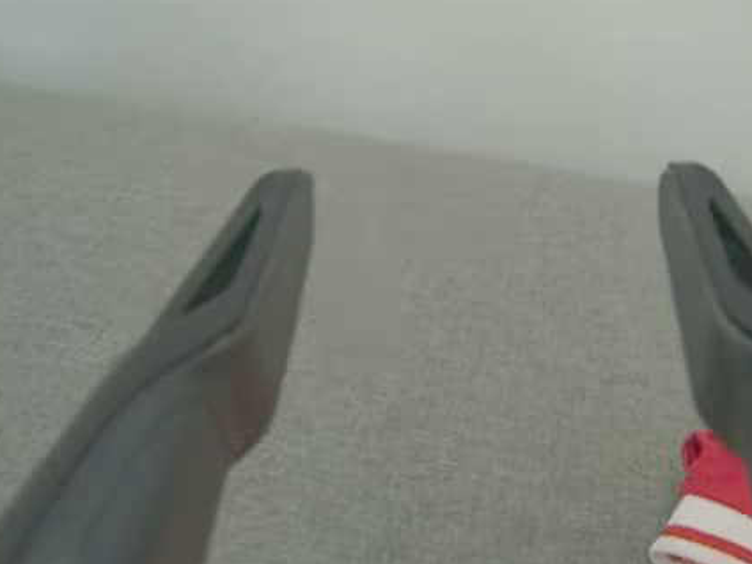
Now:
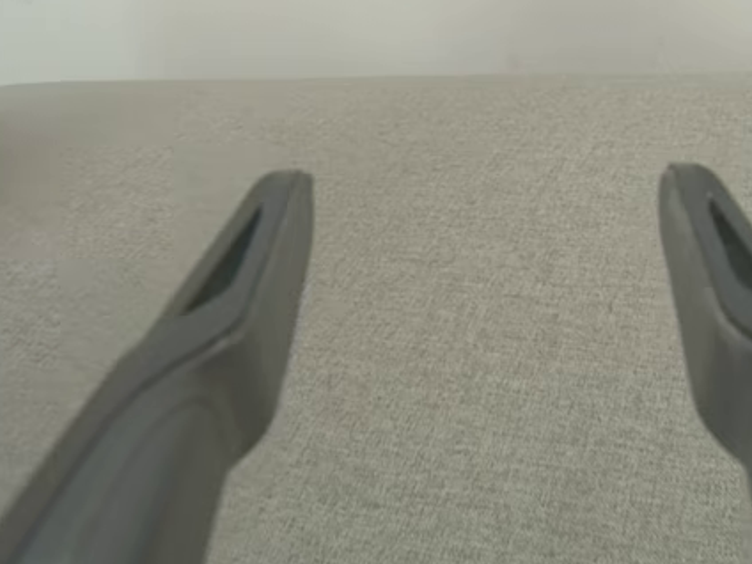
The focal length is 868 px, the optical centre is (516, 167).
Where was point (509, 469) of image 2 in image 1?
out of view
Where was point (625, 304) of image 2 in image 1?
[34, 341]
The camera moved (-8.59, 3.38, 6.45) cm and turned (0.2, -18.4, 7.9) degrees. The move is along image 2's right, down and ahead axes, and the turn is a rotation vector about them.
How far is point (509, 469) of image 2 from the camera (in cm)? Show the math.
Match in image 1: out of view, so can't triangulate
Depth by eye ≈ 21.7 cm
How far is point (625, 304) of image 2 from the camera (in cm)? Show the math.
Match in image 1: (34, 341)
Lens distortion: small
Without the rotation = (34, 341) rotated by (-0.2, 18.4, -7.9) degrees = (376, 365)
Parallax in x = 376 - 625 = -249 px
Pixels from centre = 376 - 516 = -140 px
Depth = (focal length * move right - pixels from centre * move ahead) / parallax = (868 * (-8.59) - (-140) * 6.45) / (-249) = (-7456.12 - (-903)) / (-249) = -6553.12 / (-249) = 26.3 cm
